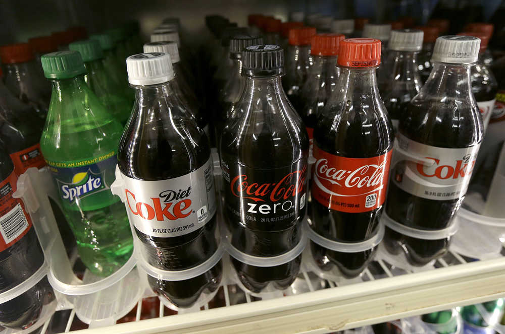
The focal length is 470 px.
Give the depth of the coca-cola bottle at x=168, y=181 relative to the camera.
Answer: 34.2 centimeters.
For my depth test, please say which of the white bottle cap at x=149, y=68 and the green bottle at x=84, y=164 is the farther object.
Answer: The green bottle.
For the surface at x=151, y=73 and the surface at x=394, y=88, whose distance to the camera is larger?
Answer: The surface at x=394, y=88.
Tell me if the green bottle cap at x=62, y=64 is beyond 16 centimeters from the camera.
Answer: Yes.
